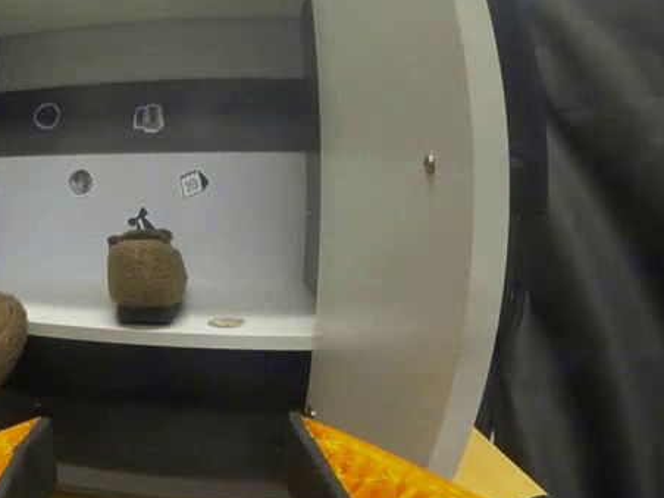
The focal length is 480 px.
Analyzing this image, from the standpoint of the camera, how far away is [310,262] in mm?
620

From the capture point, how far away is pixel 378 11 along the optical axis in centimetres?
22.3

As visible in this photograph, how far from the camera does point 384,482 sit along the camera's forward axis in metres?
0.11

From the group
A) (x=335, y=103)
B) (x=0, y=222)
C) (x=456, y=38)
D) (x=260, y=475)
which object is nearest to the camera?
(x=456, y=38)

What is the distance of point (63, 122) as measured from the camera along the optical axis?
59.9 cm

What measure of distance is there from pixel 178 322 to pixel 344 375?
7.84 inches

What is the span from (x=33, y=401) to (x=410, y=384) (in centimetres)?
55.7

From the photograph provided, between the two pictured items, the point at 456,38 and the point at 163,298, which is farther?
the point at 163,298

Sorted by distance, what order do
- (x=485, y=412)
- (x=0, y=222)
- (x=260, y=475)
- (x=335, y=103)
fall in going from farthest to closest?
(x=485, y=412)
(x=0, y=222)
(x=260, y=475)
(x=335, y=103)

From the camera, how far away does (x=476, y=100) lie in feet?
0.49

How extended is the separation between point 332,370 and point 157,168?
17.86 inches

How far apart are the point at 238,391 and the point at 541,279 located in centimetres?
75.7

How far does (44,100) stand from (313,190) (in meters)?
0.44

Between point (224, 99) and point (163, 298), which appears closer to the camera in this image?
point (163, 298)

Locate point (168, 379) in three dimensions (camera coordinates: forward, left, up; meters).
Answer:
(0.637, 0.230, -0.223)

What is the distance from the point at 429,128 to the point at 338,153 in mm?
169

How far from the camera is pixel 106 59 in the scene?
59.8 cm

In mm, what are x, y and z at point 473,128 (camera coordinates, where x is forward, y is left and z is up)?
(150, -50, 44)

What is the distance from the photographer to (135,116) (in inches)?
24.45

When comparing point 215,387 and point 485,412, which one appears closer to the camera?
point 215,387

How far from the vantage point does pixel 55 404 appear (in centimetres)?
52.0

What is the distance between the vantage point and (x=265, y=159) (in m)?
0.66

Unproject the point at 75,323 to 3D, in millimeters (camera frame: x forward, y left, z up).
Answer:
(387, 236, -84)
